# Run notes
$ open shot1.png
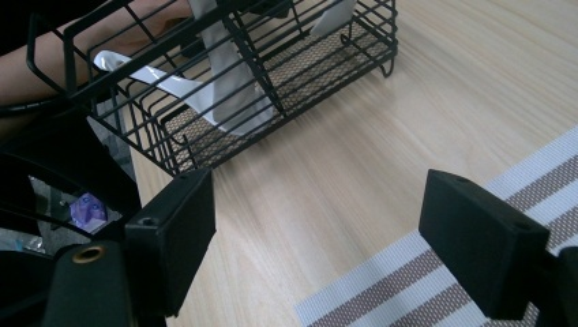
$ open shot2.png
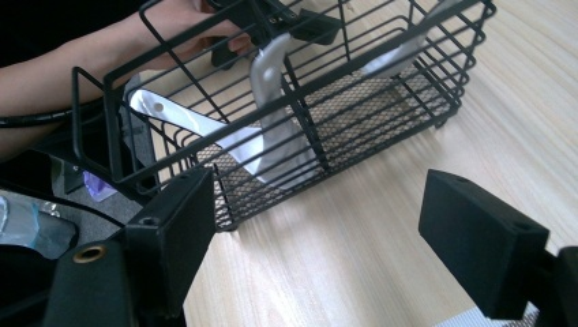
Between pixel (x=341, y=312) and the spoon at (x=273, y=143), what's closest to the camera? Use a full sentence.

Comparing how far pixel (x=341, y=312) and the spoon at (x=273, y=143) are from the camera, the nearer is the spoon at (x=273, y=143).

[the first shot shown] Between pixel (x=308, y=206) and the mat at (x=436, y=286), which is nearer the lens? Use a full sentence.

Of pixel (x=308, y=206) and the mat at (x=436, y=286), the one nearer the lens is the mat at (x=436, y=286).

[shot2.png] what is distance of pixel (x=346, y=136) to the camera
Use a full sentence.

The depth at pixel (x=346, y=136) is 260 mm.

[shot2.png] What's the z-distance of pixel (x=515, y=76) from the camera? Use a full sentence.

The camera sees pixel (x=515, y=76) at a depth of 240 mm.

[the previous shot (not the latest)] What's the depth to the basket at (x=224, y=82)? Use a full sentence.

In camera coordinates, the basket at (x=224, y=82) has a depth of 184 mm.

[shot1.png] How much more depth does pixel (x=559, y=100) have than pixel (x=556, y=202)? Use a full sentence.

Seen from the camera, pixel (x=559, y=100) lies further off than pixel (x=556, y=202) by about 29 mm.

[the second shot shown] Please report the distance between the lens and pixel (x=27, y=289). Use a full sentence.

The camera is separated from pixel (x=27, y=289) by 279 mm.

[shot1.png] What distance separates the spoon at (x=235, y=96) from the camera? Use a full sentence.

The distance between the lens and the spoon at (x=235, y=96) is 196 mm.

